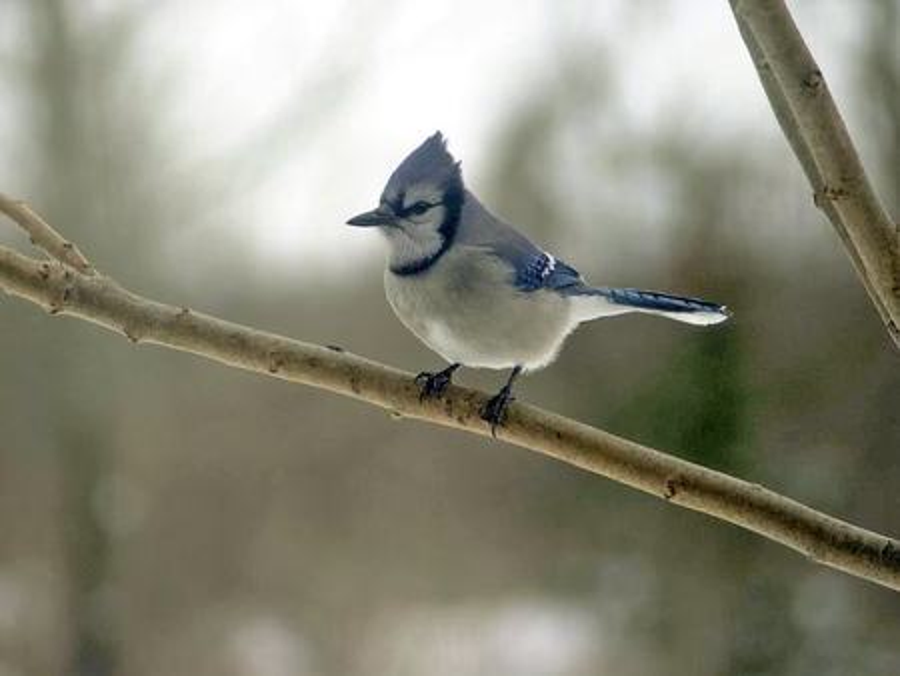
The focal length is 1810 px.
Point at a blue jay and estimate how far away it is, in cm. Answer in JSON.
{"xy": [489, 281], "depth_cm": 117.3}
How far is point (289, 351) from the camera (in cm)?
100.8
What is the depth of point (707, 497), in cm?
96.7
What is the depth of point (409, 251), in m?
1.166
